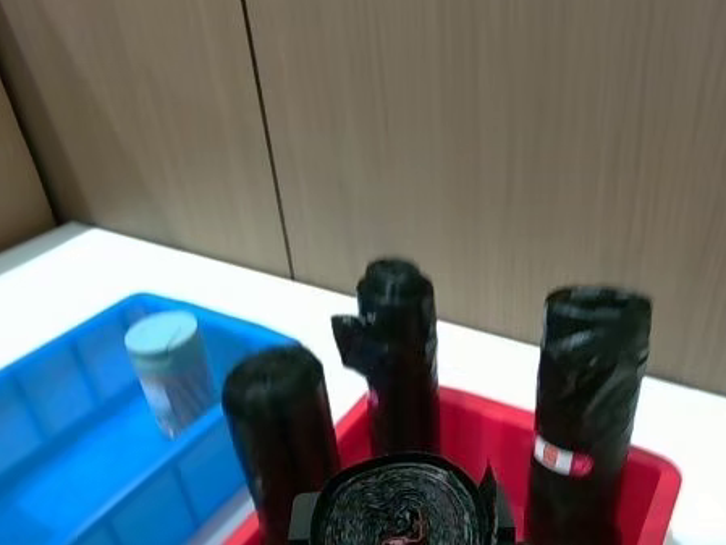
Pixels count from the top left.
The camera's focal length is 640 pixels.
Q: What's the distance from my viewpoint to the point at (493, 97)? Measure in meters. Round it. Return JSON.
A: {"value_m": 0.45}
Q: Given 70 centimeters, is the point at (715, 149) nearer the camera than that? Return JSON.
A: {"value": true}
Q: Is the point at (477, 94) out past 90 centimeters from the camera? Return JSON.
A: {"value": false}
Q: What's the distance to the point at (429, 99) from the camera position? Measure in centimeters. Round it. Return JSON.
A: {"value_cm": 48}
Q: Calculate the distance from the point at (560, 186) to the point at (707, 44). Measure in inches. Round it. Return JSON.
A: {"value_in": 5}
